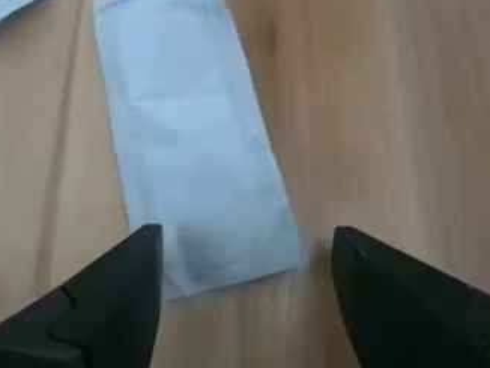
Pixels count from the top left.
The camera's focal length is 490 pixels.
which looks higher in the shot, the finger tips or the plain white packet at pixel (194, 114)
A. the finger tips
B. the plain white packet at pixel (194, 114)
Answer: B. the plain white packet at pixel (194, 114)
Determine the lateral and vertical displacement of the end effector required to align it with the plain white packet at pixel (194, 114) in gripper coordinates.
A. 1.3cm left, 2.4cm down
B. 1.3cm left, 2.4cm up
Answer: B. 1.3cm left, 2.4cm up
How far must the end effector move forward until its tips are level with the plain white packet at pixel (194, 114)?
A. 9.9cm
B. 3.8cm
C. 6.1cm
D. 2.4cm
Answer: D. 2.4cm
